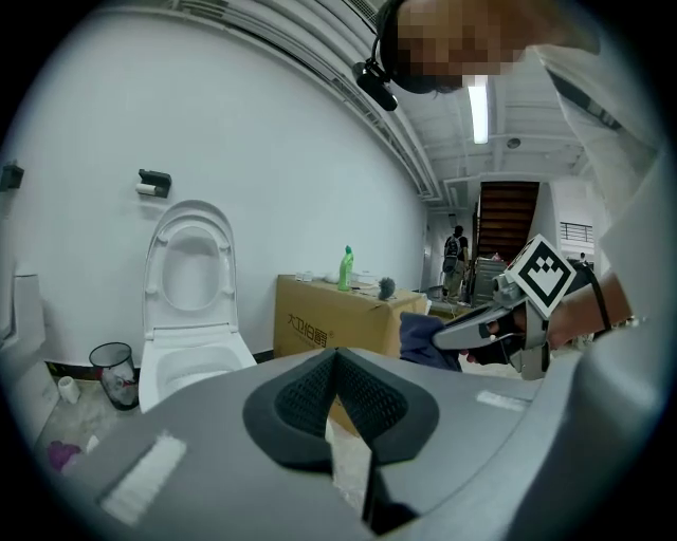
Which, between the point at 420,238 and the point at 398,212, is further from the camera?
the point at 420,238

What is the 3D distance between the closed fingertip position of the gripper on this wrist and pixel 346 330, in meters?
0.526

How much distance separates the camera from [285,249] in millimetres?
1057

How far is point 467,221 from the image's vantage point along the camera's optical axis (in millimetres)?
3562

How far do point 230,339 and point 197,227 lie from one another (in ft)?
1.480

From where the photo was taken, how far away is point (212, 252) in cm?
57.7

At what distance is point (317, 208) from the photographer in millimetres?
1226

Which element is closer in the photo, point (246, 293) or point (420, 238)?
point (246, 293)

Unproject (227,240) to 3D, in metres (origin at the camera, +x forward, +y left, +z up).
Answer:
(0.579, 0.454, 0.120)

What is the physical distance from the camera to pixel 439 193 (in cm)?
281.4

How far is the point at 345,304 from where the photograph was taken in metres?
0.613

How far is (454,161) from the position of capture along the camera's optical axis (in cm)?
211.9

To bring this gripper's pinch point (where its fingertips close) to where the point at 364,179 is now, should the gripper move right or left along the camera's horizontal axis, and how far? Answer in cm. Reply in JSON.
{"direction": "right", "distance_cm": 29.0}

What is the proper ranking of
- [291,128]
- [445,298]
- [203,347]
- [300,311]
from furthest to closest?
[445,298]
[291,128]
[300,311]
[203,347]

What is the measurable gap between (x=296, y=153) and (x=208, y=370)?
1370mm

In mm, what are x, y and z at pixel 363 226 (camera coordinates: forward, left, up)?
(1695, -278, 468)

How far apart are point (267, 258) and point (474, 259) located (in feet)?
15.503

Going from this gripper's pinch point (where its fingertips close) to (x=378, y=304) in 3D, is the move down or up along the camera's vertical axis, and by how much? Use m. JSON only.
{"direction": "down", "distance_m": 0.067}

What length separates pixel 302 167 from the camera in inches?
42.09

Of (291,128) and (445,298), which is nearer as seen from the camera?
(291,128)

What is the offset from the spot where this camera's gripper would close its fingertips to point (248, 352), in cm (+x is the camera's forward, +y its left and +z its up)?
(36.9, 32.2, -23.8)

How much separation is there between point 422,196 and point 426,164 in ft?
3.619

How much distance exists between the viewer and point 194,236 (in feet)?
1.713

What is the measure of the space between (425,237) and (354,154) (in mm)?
2967

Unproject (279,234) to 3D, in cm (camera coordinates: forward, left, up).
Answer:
(101.6, 38.7, 23.7)

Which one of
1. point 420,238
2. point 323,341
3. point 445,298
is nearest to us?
point 323,341

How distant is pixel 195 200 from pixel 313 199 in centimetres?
83.7
